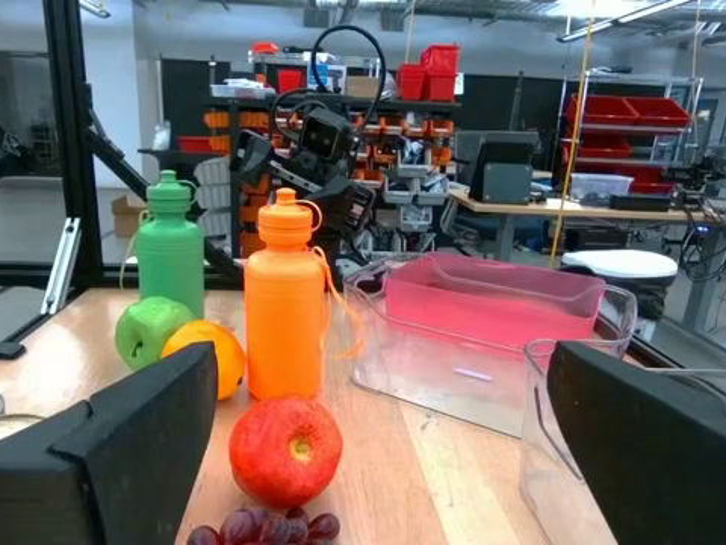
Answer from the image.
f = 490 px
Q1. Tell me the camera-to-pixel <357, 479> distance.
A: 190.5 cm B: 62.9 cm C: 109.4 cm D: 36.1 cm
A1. D

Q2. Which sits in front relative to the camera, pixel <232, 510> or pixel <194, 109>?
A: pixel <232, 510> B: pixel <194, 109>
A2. A

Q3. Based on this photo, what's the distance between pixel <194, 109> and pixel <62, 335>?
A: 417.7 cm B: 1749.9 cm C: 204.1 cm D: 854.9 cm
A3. A

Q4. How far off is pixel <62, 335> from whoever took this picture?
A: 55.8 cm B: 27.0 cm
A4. A

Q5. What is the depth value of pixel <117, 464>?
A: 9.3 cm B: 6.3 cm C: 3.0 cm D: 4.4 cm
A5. B

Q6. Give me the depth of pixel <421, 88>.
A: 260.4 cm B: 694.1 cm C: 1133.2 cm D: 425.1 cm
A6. A

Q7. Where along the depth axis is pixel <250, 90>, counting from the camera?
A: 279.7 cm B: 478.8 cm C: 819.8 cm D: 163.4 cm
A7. A

